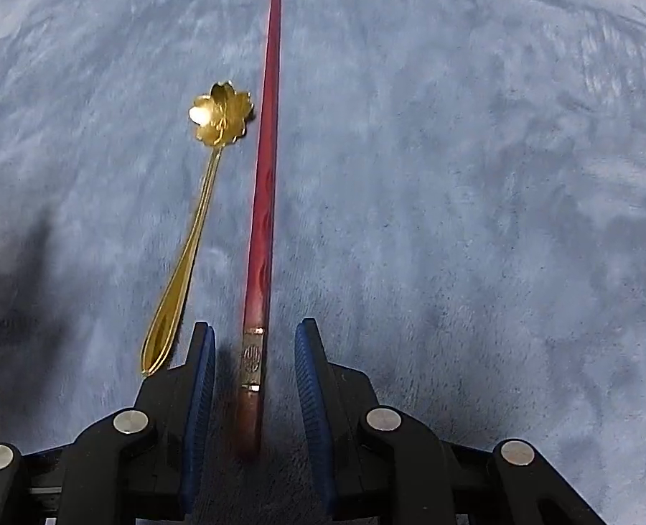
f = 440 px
Operator: Which is closest to the camera between the spot at (610, 54) and the spot at (507, 466)?
Robot: the spot at (507, 466)
Operator: What distance is the spot at (89, 154) from the camera at, in cm?
Robot: approximately 17.9 cm
Operator: distance from camera to the spot at (545, 274), in cm?
Robot: approximately 14.0 cm
Operator: distance camera the spot at (278, 26)
Use cm.
Robot: approximately 19.8 cm
